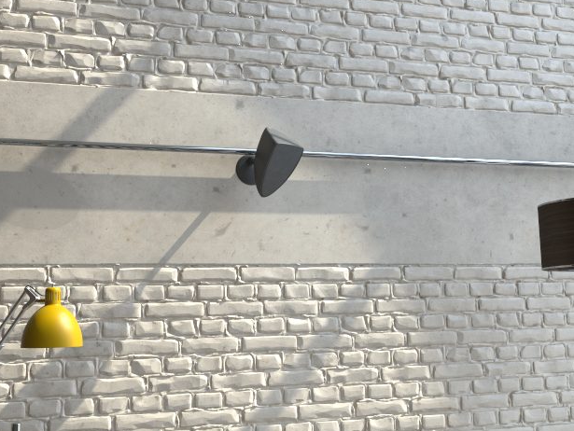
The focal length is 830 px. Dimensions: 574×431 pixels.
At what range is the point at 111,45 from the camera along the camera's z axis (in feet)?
11.9

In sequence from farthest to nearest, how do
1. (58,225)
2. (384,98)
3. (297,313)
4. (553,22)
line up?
(553,22)
(384,98)
(297,313)
(58,225)

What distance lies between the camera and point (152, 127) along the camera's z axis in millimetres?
3654

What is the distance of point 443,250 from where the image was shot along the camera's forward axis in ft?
13.2

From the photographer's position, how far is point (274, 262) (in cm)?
375

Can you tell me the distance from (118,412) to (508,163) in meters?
2.22

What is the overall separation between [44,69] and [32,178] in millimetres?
482

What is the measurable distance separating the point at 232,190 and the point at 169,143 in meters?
0.36

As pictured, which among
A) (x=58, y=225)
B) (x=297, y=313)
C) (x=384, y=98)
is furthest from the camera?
(x=384, y=98)

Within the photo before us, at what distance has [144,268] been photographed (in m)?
3.57

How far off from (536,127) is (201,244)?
1.88 meters

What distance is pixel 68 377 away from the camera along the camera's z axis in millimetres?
3425

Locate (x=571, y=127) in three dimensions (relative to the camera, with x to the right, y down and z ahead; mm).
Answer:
(1498, -465, 4351)

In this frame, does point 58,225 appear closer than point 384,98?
Yes

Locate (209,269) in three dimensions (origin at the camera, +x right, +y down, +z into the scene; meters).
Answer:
(-0.34, 0.24, 3.66)

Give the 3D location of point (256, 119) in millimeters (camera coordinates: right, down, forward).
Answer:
(-143, -443, 3810)

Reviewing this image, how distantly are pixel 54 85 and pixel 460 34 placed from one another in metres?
2.04

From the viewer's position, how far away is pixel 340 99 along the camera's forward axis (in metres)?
3.96

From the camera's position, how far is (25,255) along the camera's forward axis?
3423 millimetres

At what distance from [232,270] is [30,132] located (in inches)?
41.5

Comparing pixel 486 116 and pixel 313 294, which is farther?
pixel 486 116

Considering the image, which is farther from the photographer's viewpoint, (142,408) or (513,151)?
(513,151)

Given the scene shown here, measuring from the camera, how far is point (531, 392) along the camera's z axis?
408cm
